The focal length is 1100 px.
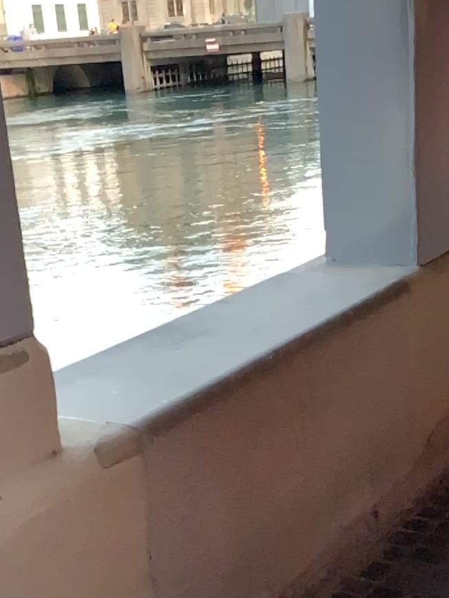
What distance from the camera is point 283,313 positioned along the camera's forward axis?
112 inches

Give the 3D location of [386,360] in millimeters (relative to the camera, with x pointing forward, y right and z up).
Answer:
(3007, 443, -169)

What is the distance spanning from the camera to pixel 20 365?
1884 mm

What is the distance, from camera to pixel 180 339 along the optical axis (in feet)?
8.67

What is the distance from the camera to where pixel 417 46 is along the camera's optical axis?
316cm

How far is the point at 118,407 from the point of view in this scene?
2.20 metres

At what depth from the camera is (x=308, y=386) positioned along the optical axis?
2647 mm

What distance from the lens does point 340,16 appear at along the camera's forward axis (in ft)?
10.6

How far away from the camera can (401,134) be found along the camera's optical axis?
3.20 m

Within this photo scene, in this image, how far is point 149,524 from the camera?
211cm
